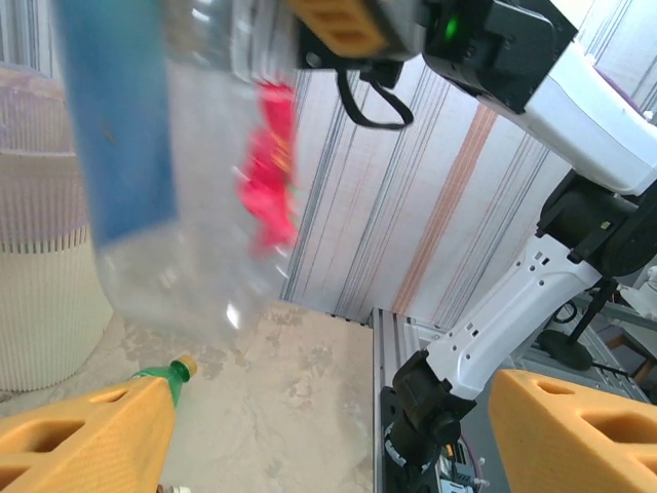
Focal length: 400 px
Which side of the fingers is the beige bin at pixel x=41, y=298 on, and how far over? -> 28.4 cm to the left
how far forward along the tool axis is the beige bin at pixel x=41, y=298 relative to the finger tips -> 25.9 cm
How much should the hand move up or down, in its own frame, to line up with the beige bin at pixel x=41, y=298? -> 15.0 cm down
